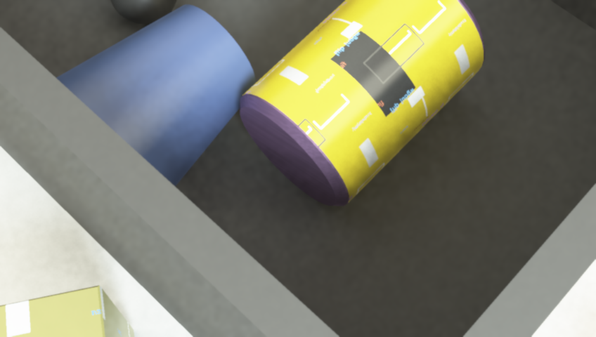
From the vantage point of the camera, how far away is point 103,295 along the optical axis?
0.338m

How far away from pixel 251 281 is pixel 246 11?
0.917ft

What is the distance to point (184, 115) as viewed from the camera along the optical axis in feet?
1.235

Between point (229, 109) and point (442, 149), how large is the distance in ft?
0.394

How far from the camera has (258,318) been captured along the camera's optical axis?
0.226 meters

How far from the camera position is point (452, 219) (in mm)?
418

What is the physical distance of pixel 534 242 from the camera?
16.22 inches

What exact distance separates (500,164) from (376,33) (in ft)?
0.360

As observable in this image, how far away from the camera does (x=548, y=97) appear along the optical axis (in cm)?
45.0

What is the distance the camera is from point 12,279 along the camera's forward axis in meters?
0.410

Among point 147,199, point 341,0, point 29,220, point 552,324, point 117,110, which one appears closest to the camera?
point 147,199

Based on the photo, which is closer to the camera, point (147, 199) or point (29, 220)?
point (147, 199)

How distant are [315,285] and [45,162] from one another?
14.8cm

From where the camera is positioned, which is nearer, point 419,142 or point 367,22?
point 367,22

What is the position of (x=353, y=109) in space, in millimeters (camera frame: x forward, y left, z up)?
(366, -26, 27)

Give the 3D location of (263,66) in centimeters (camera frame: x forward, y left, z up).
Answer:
(46.2, 2.0, 5.9)

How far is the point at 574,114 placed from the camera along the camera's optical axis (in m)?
0.445
